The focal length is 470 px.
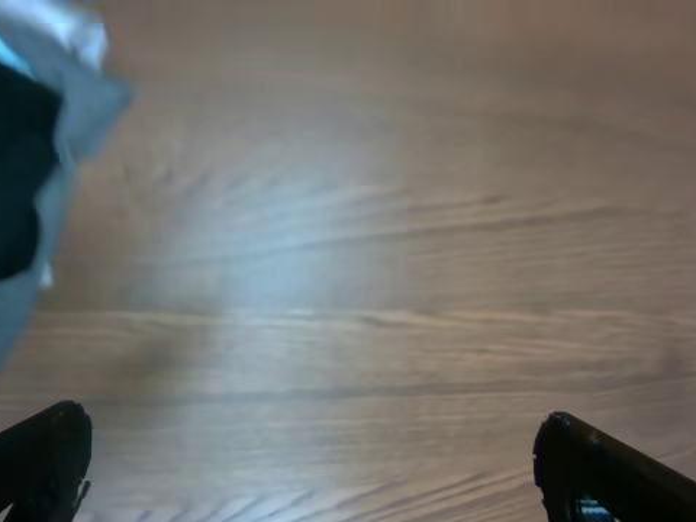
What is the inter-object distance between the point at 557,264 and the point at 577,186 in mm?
94

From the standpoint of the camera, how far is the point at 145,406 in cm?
37.7

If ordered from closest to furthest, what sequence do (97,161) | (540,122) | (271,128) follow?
(97,161) → (271,128) → (540,122)

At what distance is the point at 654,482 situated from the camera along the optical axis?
68 millimetres

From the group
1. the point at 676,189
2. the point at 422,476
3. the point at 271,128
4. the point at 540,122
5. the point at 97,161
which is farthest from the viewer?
the point at 676,189

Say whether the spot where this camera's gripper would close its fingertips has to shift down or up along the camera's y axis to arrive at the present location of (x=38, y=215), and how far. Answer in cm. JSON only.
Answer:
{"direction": "up", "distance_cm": 6.5}

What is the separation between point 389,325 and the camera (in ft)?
1.499

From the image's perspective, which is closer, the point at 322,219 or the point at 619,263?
the point at 322,219

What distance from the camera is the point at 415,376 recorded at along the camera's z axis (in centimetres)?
46.3

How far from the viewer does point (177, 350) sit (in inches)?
15.29

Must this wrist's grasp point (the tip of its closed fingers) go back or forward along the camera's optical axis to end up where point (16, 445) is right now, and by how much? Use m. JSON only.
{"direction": "back", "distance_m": 0.025}

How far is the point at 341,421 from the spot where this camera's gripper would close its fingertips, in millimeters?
359

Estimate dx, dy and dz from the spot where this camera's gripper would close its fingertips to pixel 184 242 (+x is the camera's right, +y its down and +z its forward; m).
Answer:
(-0.132, -0.050, 0.299)

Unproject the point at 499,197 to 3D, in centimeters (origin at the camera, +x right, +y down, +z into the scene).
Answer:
(15.9, -6.6, 50.7)

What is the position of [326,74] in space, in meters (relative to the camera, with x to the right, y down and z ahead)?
(-0.020, -0.177, 0.447)

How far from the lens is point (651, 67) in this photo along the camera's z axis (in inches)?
23.30

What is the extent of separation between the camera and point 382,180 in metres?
0.461

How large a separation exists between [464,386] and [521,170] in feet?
0.778

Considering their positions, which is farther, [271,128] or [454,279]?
[454,279]

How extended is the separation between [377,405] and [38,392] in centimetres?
28.9

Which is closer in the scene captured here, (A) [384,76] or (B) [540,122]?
(A) [384,76]

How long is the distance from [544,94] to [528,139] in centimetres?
5.8

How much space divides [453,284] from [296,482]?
0.787 ft

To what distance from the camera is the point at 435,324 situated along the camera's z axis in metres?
0.474

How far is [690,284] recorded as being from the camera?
0.597 metres

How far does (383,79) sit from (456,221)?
159 millimetres

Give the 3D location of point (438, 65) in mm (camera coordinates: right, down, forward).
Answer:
(92, -200, 489)
